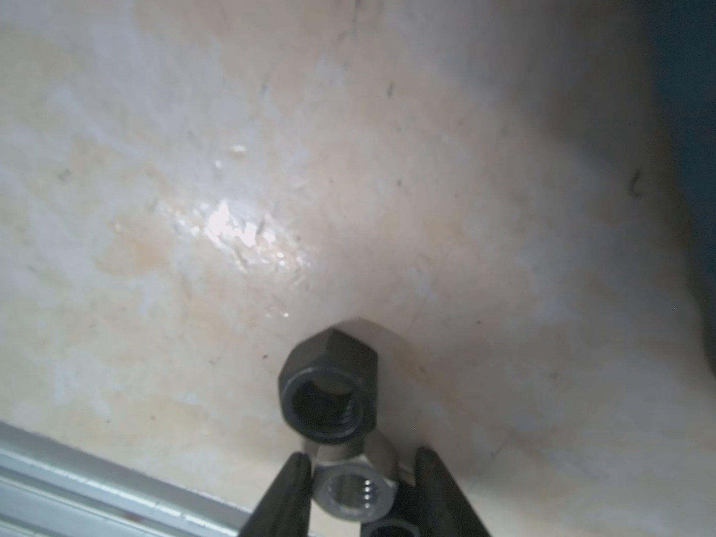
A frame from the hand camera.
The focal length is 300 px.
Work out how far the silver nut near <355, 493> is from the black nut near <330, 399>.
About 3.1 cm, straight-line.
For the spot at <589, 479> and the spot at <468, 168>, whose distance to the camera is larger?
The spot at <589, 479> is further.
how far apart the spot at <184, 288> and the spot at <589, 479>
The distance is about 13.1 cm.
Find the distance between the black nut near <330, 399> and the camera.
8.0 cm, roughly.
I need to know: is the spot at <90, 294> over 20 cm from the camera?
no
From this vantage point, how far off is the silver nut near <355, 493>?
Approximately 8.7 cm.
